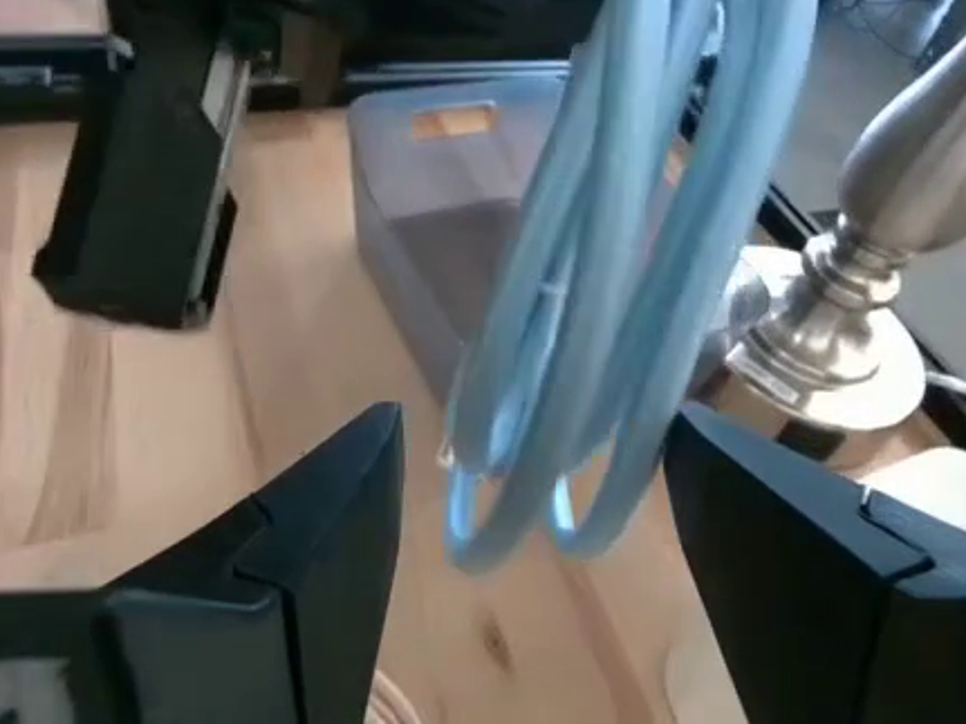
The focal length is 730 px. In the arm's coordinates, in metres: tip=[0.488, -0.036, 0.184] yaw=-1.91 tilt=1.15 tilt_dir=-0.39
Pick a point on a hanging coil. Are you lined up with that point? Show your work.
Hanging coil: at (630, 254)
Spot straight below the gripper: (550, 440)
Offset right in the picture ~ 0.006 m
Offset up in the picture ~ 0.010 m
Picture right, in the arm's axes = (cos(yaw), sin(yaw)) = (cos(-1.91), sin(-1.91)) = (-0.333, -0.943)
Picture up, in the arm's axes = (-sin(yaw), cos(yaw)) = (0.943, -0.333)
Move = offset right * picture right + offset up * picture up = 0.006 * (-0.333, -0.943) + 0.010 * (0.943, -0.333) = (0.007, -0.009) m
New position = tip + move = (0.488, -0.036) + (0.007, -0.009) = (0.495, -0.045) m
Length of the move = sqrt(0.007**2 + (-0.009)**2) = 0.011 m
Lined up (within 0.02 m)? 0.011 < 0.02, so yes
